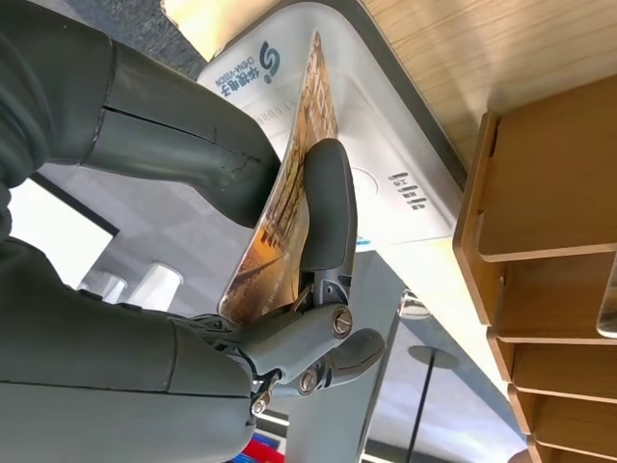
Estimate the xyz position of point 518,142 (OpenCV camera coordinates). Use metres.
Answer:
(0.075, -0.032, 0.151)

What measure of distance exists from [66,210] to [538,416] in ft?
9.272

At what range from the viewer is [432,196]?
0.179m

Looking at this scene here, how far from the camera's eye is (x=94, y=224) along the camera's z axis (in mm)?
2601

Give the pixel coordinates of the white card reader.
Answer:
(370,124)

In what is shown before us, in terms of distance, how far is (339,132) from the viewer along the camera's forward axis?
170 mm

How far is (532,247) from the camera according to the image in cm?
12.3

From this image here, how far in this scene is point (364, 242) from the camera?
227 millimetres

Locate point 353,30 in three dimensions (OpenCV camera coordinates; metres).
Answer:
(0.015, -0.069, 0.144)

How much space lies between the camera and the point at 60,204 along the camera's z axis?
247.9cm

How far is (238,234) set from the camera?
212.6 cm

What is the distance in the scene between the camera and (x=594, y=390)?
0.434 ft

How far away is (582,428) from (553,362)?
28mm
